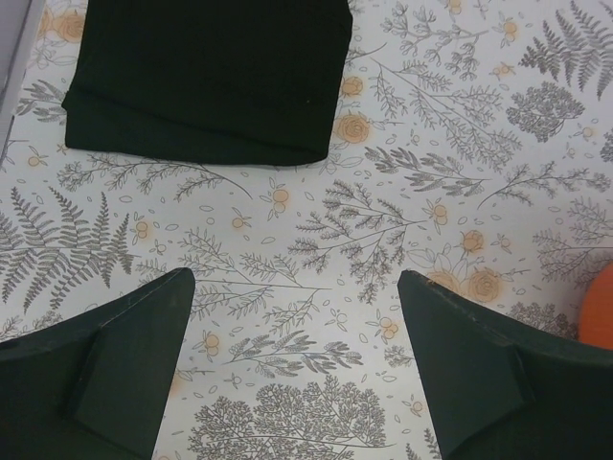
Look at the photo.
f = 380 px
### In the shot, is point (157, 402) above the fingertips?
no

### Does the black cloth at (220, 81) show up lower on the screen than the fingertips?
no

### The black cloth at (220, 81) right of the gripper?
no

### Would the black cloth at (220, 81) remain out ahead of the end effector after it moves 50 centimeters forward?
no

